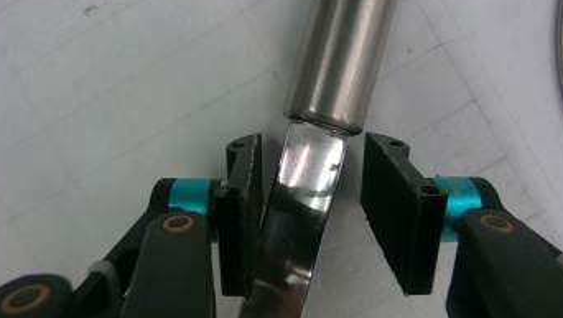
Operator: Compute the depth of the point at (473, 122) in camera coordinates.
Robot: 4.1 in.
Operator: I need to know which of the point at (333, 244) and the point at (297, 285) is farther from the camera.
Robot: The point at (333, 244).
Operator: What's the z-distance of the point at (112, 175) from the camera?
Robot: 4.3 in.
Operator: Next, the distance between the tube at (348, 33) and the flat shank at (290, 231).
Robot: 2.1 in.
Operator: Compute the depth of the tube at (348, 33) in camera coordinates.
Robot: 3.6 in.
